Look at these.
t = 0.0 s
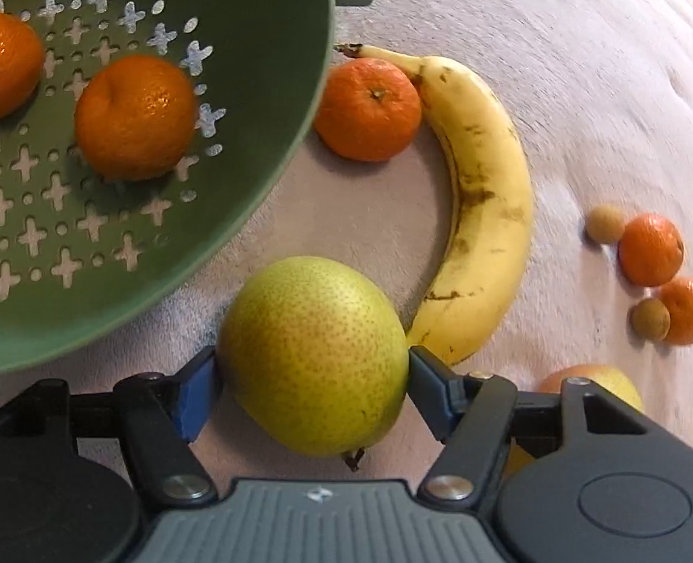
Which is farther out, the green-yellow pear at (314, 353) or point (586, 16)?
Point (586, 16)
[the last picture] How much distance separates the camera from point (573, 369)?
0.192 metres
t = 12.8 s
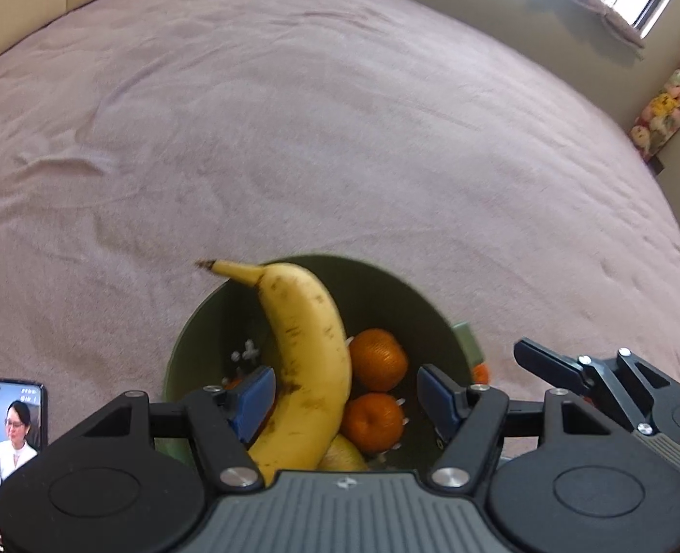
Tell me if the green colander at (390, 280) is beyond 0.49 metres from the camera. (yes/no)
No
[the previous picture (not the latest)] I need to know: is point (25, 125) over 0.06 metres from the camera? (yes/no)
Yes
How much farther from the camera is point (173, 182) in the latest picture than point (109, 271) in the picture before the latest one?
0.185 metres
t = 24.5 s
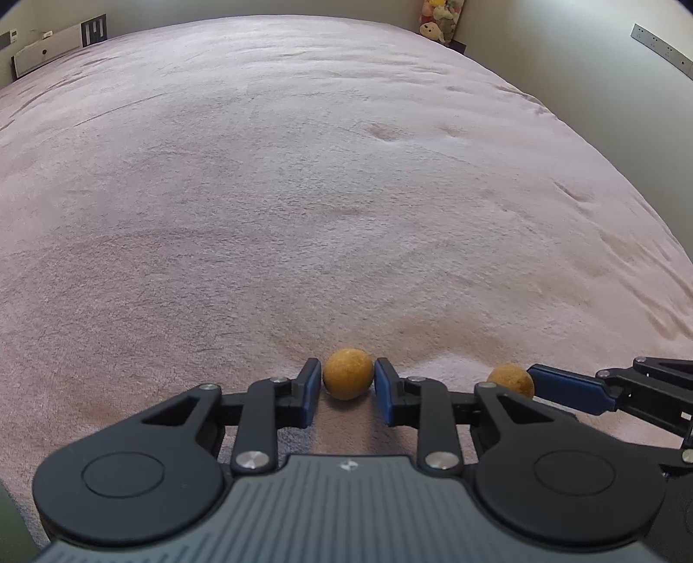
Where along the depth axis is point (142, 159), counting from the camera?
0.250 metres
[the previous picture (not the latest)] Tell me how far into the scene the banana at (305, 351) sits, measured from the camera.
0.194 metres
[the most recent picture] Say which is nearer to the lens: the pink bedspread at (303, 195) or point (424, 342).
Point (424, 342)
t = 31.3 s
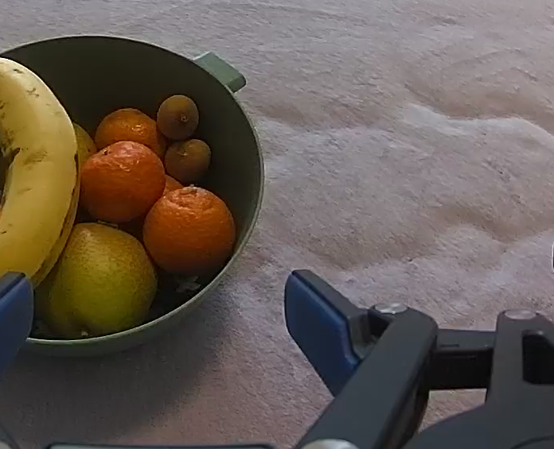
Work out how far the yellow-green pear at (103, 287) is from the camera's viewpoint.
0.269 metres
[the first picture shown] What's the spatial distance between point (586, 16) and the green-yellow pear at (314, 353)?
0.371 metres
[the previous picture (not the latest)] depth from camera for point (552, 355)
0.190 metres
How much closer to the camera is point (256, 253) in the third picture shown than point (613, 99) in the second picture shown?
1.446 metres
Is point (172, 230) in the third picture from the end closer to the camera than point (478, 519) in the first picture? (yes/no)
No
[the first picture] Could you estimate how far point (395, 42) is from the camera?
0.215 metres
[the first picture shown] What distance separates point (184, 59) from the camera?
0.169 metres
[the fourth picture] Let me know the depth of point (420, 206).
0.394 metres
